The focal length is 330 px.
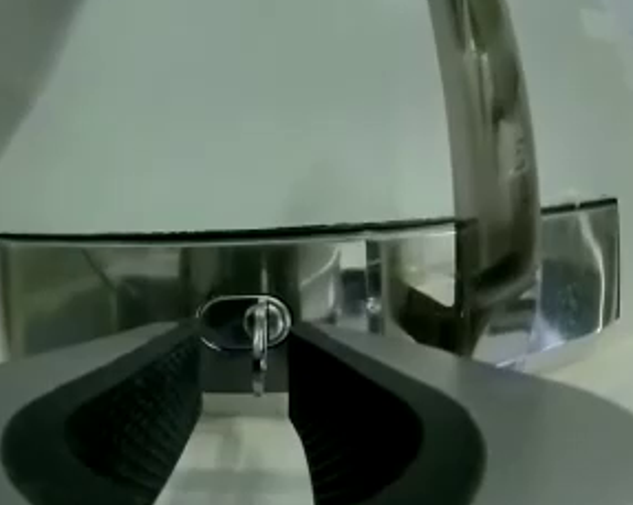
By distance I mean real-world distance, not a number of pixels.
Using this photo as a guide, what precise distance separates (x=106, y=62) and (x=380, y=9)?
13.5cm

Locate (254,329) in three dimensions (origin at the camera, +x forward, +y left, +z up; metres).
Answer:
(0.130, 0.023, -0.030)

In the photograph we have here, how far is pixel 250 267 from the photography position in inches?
5.10

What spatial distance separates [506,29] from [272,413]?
0.151 meters

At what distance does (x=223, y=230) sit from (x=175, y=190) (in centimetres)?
2.7

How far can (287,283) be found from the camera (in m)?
0.131

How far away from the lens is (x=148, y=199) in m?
0.128

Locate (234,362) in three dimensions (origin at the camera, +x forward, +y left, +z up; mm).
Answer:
(132, 31, -45)

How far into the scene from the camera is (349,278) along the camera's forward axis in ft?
0.439

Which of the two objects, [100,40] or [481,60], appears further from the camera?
[100,40]

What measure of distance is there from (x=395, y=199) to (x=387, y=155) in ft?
0.063

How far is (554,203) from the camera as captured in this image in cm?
15.7

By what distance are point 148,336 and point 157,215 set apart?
5.9 cm

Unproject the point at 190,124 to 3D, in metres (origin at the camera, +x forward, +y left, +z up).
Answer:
(0.128, 0.053, 0.054)

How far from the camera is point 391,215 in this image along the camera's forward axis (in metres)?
0.144

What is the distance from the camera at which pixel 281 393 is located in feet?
0.440

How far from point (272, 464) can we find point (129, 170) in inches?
5.29

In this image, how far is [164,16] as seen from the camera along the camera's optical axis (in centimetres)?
11.8

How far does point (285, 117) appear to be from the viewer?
5.25 inches

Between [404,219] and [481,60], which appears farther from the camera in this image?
[404,219]

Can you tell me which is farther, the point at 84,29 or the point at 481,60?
the point at 84,29
